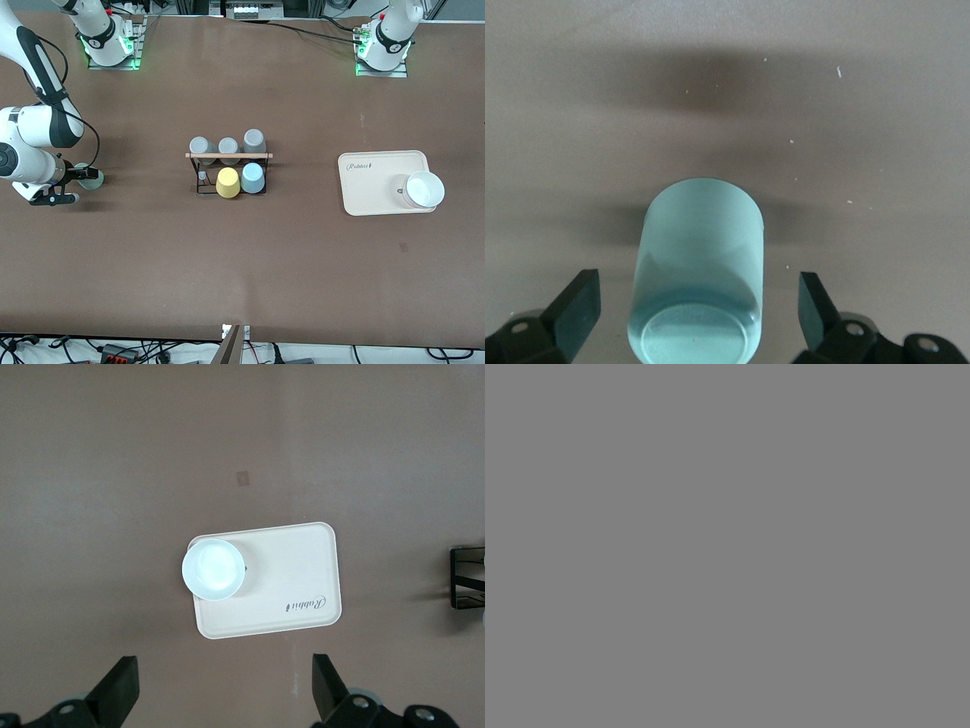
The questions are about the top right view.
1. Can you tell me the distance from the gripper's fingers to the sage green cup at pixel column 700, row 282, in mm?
roughly 35 mm
